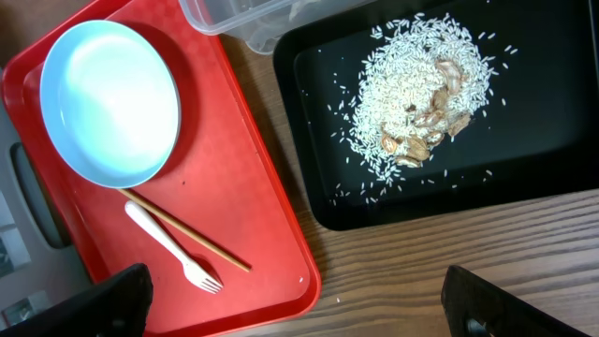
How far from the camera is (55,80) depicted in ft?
1.16

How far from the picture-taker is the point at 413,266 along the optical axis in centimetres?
31.4

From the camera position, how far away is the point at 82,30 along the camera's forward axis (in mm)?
329

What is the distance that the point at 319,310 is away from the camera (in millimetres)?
348

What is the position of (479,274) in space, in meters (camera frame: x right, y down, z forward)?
(0.182, 0.106, 0.299)

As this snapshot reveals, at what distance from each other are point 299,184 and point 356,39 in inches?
6.07

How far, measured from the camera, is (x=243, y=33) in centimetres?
25.0

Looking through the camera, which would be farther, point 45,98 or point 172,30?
point 45,98

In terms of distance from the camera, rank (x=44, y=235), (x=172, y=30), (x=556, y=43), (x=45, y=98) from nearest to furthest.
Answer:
(x=556, y=43) < (x=172, y=30) < (x=45, y=98) < (x=44, y=235)

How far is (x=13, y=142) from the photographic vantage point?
38.0 centimetres

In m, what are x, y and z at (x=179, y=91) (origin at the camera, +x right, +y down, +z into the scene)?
(-0.130, -0.085, 0.336)

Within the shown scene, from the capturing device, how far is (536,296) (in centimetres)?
29.1

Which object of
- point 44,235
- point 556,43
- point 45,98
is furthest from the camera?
point 44,235

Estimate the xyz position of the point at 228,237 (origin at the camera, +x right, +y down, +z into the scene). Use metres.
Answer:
(-0.079, 0.082, 0.356)

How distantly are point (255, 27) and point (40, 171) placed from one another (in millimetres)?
351

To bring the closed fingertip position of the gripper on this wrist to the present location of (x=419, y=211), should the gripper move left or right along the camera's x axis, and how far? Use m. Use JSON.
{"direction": "right", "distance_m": 0.117}

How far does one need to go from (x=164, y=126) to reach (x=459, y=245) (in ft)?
1.11

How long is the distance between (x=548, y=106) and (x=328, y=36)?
20.1cm

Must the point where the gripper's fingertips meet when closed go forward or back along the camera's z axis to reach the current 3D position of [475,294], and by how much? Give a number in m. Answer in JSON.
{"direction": "back", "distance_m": 0.017}

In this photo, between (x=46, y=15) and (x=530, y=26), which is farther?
(x=46, y=15)

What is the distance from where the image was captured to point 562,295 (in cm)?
28.6

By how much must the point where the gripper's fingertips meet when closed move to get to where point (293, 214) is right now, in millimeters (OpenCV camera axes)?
(-3, 15, 224)

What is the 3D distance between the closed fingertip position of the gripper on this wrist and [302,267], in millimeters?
259

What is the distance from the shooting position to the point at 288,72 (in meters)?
0.29

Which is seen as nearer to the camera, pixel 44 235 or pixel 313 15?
pixel 313 15

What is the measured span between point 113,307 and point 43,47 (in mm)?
415

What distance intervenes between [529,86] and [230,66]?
0.27 m
